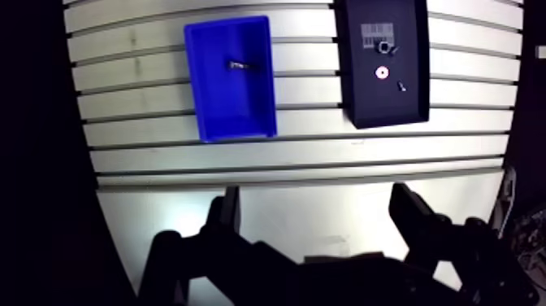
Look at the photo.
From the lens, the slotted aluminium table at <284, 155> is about 494 millimetres away.
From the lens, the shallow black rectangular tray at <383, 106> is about 452 millimetres away.
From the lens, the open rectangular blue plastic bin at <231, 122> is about 455 millimetres away.
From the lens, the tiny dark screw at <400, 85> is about 434 millimetres away.
